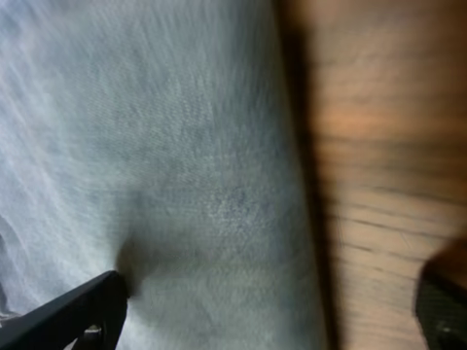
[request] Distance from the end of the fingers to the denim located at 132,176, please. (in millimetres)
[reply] My estimate: 63 millimetres.
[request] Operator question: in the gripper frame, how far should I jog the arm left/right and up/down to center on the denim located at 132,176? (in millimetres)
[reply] Move 50 millimetres left and 23 millimetres up.
